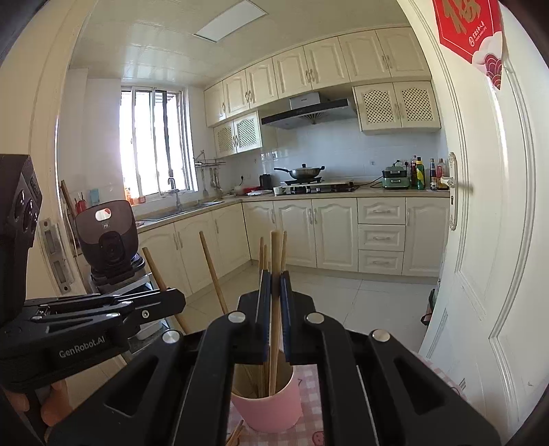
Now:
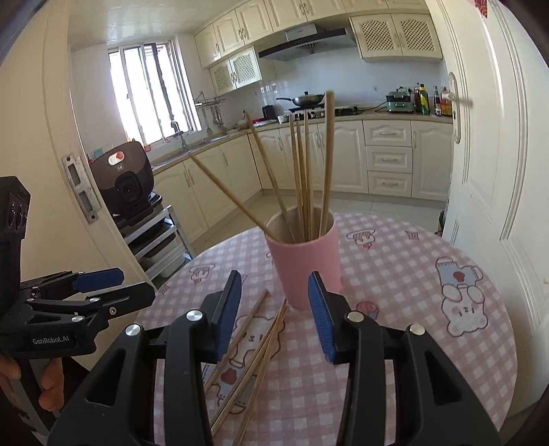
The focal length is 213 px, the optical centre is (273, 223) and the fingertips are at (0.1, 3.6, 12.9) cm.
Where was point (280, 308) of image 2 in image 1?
[236, 427]
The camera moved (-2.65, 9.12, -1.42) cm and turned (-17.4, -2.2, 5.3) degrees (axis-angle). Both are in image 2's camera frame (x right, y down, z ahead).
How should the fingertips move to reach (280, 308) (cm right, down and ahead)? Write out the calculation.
Same point in image 1: (236, 427)
Lens distortion: too large to triangulate
Estimated depth ≈ 26.1 cm
Right of the camera ≈ 1.0 cm
Down from the camera ≈ 11.1 cm
From the fingertips = (right, down, depth) − fingertips = (1.0, 11.1, 26.1) − (0.1, 3.6, 12.9) = (0.9, 7.5, 13.2) cm
Between the fingers? no
